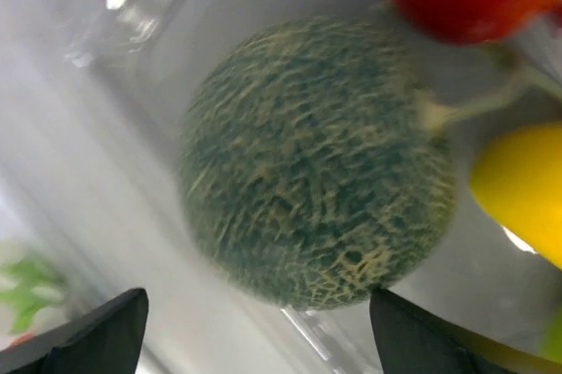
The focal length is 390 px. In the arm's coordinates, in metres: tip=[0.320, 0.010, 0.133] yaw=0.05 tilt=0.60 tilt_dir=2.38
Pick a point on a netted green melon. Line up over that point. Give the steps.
Netted green melon: at (318, 170)
Where the gripper would land: (341, 200)
Gap right in the picture ≈ 0.022 m (as if seen from straight overhead; perspective puts the point's pixel left of the landing spot)
Gap up in the picture ≈ 0.050 m
Picture right, in the arm's axes = (cos(yaw), sin(yaw)) = (cos(0.05), sin(0.05)) = (0.999, 0.050)
Picture up, in the arm's axes = (-sin(yaw), cos(yaw)) = (-0.050, 0.999)
Move = gap right × picture right + gap up × picture up = 0.022 × (0.999, 0.050) + 0.050 × (-0.050, 0.999) = (0.019, 0.051) m
Goal = tip + move = (0.320, 0.010) + (0.019, 0.051) = (0.339, 0.061) m
Length of the move = √(0.019² + 0.051²) = 0.054 m
Lined up before the move (within 0.02 m)? 0.054 ≥ 0.02, so no
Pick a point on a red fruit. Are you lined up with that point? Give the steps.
Red fruit: at (469, 15)
Where the gripper would land: (341, 200)
Gap right in the picture ≈ 0.055 m
Gap up in the picture ≈ 0.097 m
Picture right, in the arm's axes = (cos(yaw), sin(yaw)) = (cos(0.05), sin(0.05)) = (0.999, 0.050)
Picture up, in the arm's axes = (-sin(yaw), cos(yaw)) = (-0.050, 0.999)
Move = gap right × picture right + gap up × picture up = 0.055 × (0.999, 0.050) + 0.097 × (-0.050, 0.999) = (0.050, 0.100) m
Goal = tip + move = (0.320, 0.010) + (0.050, 0.100) = (0.370, 0.110) m
Length of the move = √(0.050² + 0.100²) = 0.112 m
Lined up (within 0.02 m)? 0.112 ≥ 0.02, so no
